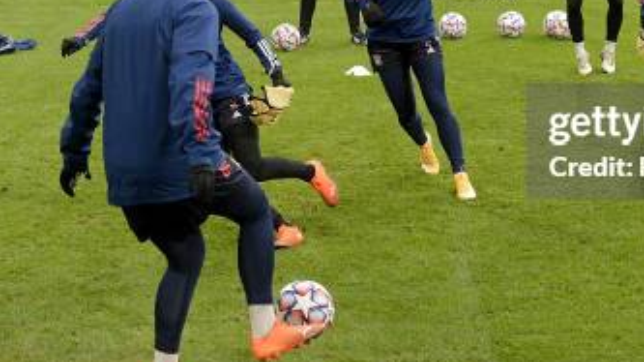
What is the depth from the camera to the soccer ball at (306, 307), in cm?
828.9
